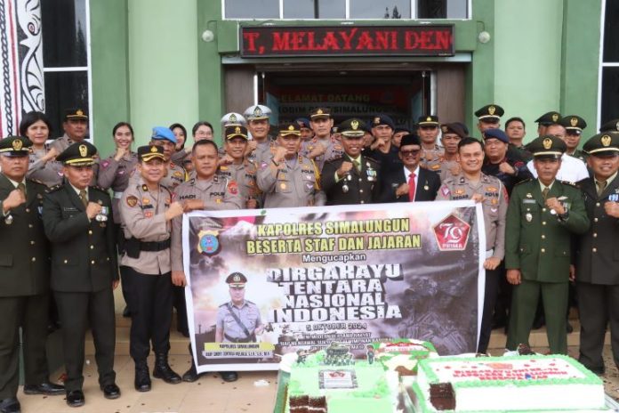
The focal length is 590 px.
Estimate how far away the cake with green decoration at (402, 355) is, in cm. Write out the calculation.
Opposite edges: (368, 357), (437, 353)
Physical span ≈ 37.5 cm
Span in the image = √((437 − 368)² + (357 − 353)²) = 69 px
Depth = focal length × physical span ÷ span in the image = 590 × 37.5 ÷ 69 = 320.7 cm
